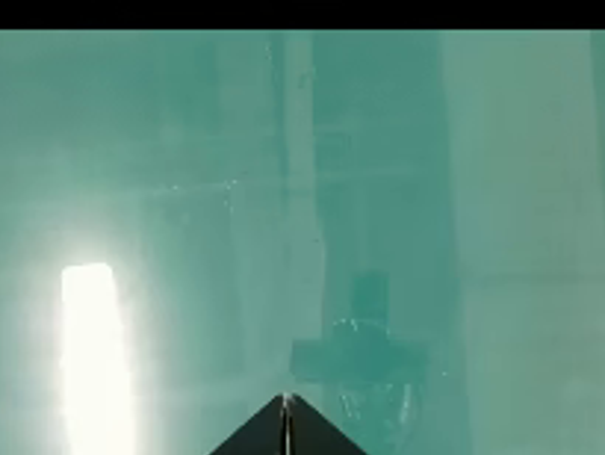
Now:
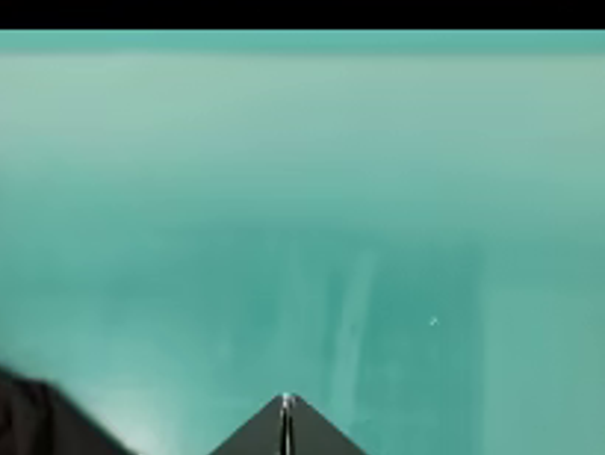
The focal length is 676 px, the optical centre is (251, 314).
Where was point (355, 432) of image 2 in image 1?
[223, 208]
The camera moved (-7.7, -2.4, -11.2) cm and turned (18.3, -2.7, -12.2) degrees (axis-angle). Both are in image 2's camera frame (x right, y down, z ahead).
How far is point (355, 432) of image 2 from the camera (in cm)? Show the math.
Same point in image 1: (223, 208)
Lens distortion: small
With the camera's turn undone = (223, 208) rotated by (-18.3, 2.7, 12.2) degrees = (255, 424)
Disparity in x = 255 - 355 = -100 px
Pixels from centre = 255 - 251 = 4 px
Depth = (focal length * move right - pixels from centre * move ahead) / disparity = (676 * (-7.7) - 4 * (-11.2)) / (-100) = (-5205.2 - (-44.8)) / (-100) = -5160.4 / (-100) = 51.6 cm
